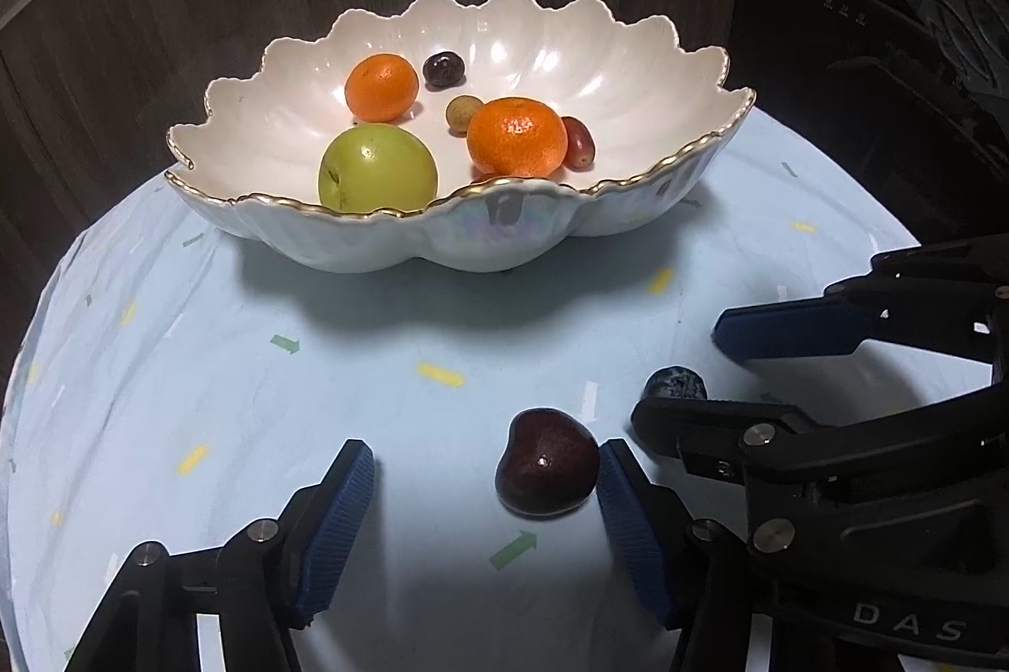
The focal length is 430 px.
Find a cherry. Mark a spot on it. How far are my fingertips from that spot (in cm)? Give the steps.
Where the fingertips would meet: pixel (482, 449), depth: about 13.1 cm
Cherry: pixel (545, 470), depth: about 10.3 cm
Ahead = object depth - fingertip depth = 10.3 - 13.1 = -2.8 cm
Right of the fingertips: about 1.6 cm
Down from the fingertips: about -0.1 cm
Total distance = sqrt(ahead^2 + right^2 + down^2) = sqrt((-2.8)^2 + 1.6^2 + (-0.1)^2) = 3.2 cm
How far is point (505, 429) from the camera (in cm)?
13.0
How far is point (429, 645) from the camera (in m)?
0.092
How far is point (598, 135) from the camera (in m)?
0.216
